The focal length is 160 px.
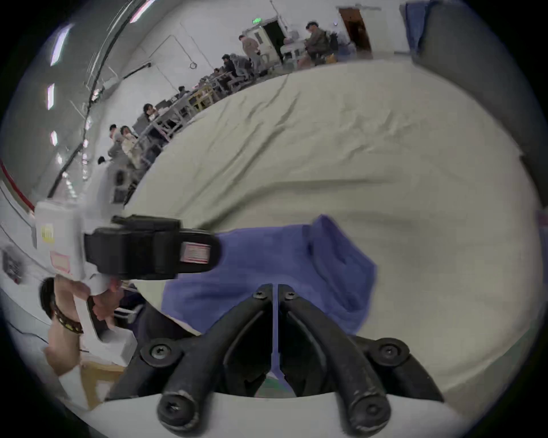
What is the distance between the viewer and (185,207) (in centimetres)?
38.9

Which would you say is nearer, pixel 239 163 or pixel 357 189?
pixel 357 189

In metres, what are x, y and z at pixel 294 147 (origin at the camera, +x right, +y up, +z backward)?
(0.044, 0.152, -0.323)

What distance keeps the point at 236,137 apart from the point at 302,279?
1.570ft

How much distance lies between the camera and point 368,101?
324mm

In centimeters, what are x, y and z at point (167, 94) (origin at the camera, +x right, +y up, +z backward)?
(-549.5, 642.1, -547.2)

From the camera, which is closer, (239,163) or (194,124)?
(239,163)

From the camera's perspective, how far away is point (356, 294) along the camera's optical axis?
0.128 metres

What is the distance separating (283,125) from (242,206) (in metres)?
0.271

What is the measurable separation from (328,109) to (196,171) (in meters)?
0.441

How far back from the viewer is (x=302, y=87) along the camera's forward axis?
538mm

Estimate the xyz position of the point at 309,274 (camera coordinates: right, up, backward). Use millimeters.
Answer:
(36, -55, -153)

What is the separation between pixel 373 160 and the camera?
228mm

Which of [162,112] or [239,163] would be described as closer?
[239,163]

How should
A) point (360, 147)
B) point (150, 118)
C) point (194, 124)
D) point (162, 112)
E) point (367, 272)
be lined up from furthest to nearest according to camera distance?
point (150, 118) → point (162, 112) → point (194, 124) → point (360, 147) → point (367, 272)

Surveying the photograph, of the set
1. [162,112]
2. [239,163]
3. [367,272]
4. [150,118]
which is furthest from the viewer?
[150,118]

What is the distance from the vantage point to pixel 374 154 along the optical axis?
231 mm

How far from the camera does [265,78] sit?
3.182 m

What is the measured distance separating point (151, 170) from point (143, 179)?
0.138 meters

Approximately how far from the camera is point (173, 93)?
217.06 inches

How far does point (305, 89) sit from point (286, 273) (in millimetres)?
681

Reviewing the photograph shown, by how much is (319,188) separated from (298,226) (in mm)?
75

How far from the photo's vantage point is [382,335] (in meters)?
0.114
